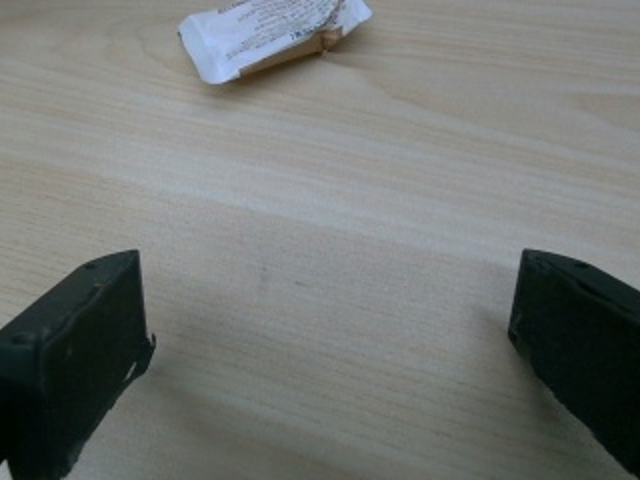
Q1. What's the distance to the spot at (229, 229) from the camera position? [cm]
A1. 12.2 centimeters

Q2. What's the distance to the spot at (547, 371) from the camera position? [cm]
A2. 8.2 centimeters

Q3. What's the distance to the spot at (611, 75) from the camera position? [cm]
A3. 14.5 centimeters

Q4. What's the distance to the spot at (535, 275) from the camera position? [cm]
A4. 8.3 centimeters

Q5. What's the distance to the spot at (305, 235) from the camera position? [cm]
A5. 12.1 centimeters

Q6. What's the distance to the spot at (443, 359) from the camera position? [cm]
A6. 10.5 centimeters

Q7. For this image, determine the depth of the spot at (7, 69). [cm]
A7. 15.7 centimeters

